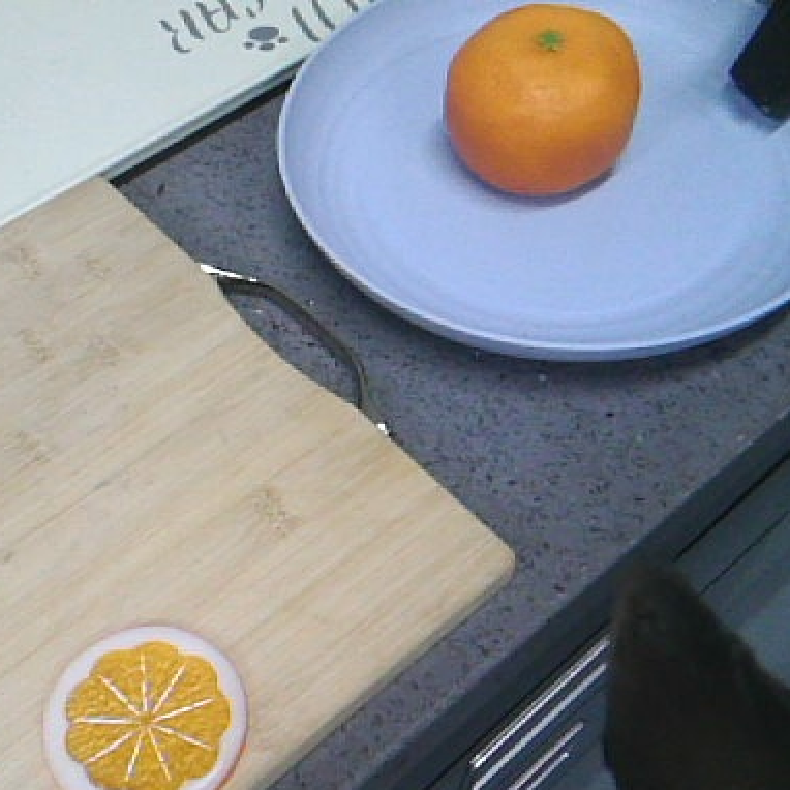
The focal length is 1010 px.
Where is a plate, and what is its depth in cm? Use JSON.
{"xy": [726, 207], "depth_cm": 41.3}
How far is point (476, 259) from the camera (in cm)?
40.4
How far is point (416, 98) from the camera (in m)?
0.458
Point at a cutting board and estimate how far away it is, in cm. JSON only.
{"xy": [46, 449], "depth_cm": 35.0}
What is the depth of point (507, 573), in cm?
31.8
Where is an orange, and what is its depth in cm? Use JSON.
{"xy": [542, 94], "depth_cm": 37.8}
